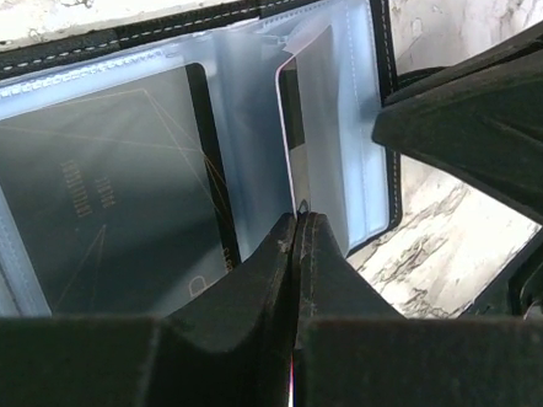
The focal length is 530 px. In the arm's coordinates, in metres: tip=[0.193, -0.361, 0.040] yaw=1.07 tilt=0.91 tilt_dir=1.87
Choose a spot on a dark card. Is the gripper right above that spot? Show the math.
Dark card: at (106, 188)
Going straight down, the gripper lands at: (257, 205)
Gap right in the image ~ -0.045 m
Gap up in the image ~ 0.015 m
Image right, in the arm's axes = (cos(yaw), sin(yaw)) = (cos(1.07), sin(1.07)) = (0.480, 0.877)
Image up, in the arm's axes = (-sin(yaw), cos(yaw)) = (-0.877, 0.480)
Move = gap right * image right + gap up * image up = -0.045 * (0.480, 0.877) + 0.015 * (-0.877, 0.480) = (-0.035, -0.032) m
Goal = tip + move = (0.193, -0.361) + (-0.035, -0.032) = (0.158, -0.393) m
Distance to move = sqrt((-0.035)**2 + (-0.032)**2) = 0.047 m
Lined up (within 0.02 m)? 0.047 >= 0.02, so no
